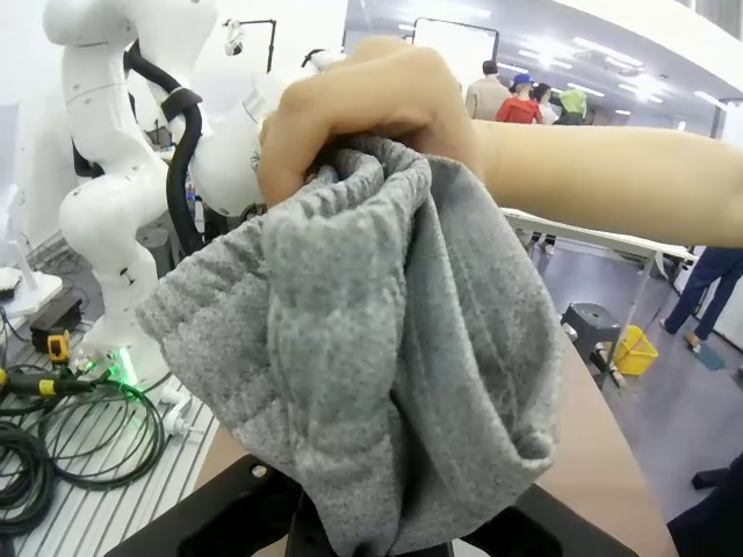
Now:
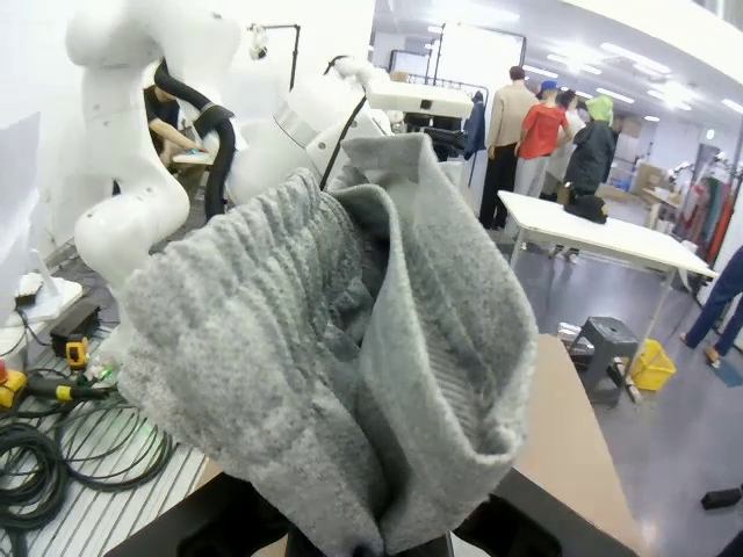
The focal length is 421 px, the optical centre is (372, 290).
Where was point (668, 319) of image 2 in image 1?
[648, 305]
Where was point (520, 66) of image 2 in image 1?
[493, 61]
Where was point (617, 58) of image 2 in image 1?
[588, 52]
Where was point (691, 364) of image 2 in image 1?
[672, 349]
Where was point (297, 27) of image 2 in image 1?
[273, 22]
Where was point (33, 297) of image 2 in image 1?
[11, 291]
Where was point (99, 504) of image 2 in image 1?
[89, 503]
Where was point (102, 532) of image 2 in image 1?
[95, 534]
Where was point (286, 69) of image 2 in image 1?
[261, 64]
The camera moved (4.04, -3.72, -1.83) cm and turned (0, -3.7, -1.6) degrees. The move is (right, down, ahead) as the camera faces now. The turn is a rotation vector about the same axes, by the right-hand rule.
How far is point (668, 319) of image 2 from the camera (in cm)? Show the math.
In image 1: (648, 305)
Lens distortion: too large to triangulate
Estimated depth: about 298.4 cm
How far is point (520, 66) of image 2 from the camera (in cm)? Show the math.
In image 1: (493, 61)
Lens distortion: too large to triangulate
Estimated depth: about 363.7 cm
